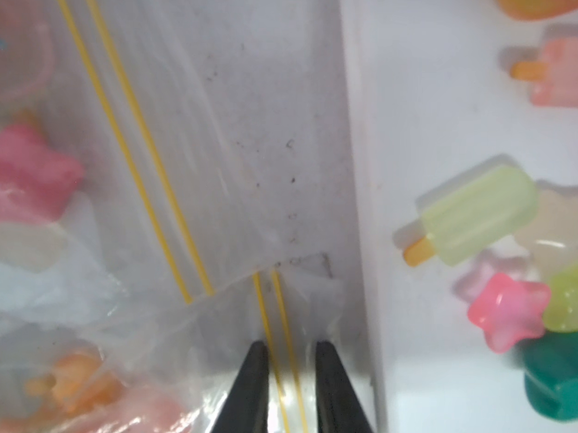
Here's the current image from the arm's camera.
In this image, is the white plastic tray at (440, 112) less than 6 inches from the tips of the fingers? (Y/N)
Y
In this image, is the yellow zip strip at (184, 230) less than 1.5 inches from the tips of the fingers? (Y/N)
N
